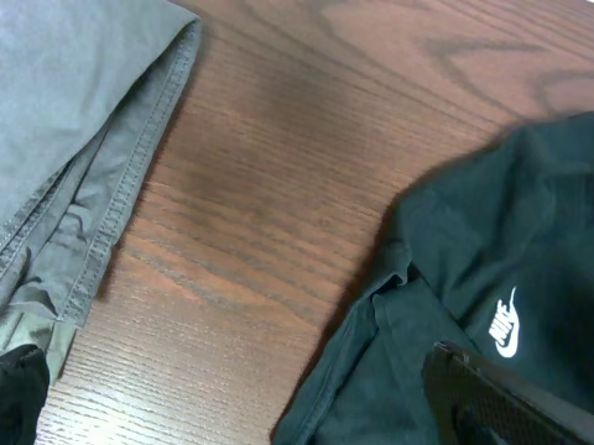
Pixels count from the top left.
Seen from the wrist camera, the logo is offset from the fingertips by 0.193 meters to the right.
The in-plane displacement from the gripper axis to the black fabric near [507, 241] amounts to 0.201 meters to the right and 0.071 meters down.
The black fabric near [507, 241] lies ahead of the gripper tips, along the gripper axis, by 0.190 meters.
